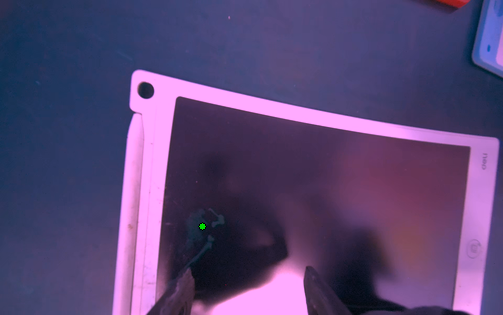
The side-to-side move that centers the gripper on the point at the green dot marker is 2.6 cm left.
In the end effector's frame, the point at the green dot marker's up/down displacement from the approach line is 1.7 cm up.
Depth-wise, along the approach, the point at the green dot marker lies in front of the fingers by 1.3 cm.
